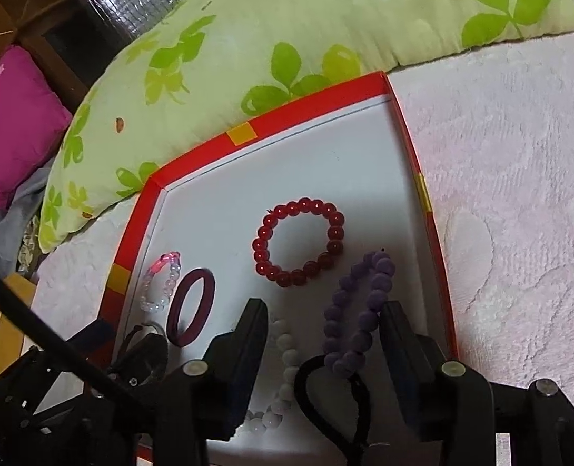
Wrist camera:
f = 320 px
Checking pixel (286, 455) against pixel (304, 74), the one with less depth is pixel (286, 455).
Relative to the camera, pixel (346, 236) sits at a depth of 191 millimetres.
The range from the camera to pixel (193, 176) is 324 millimetres.
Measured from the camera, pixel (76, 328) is 317 millimetres away.
